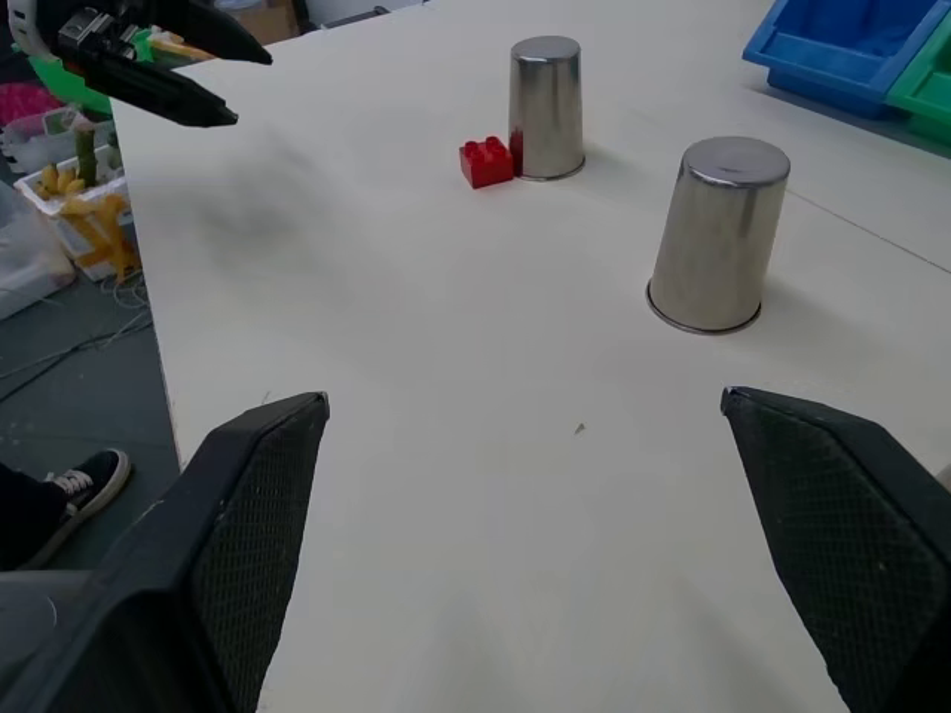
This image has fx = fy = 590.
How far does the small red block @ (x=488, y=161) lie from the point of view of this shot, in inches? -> 16.5 in or so.
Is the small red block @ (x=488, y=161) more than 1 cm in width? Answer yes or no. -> Yes
